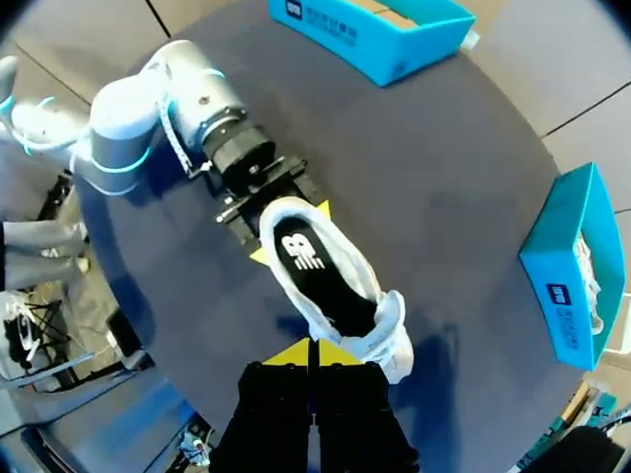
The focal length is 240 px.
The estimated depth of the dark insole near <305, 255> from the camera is 30.0 cm.
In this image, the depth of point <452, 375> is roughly 31.6 cm.
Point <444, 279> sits 33.7 cm from the camera.
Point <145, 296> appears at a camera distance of 33.3 cm.
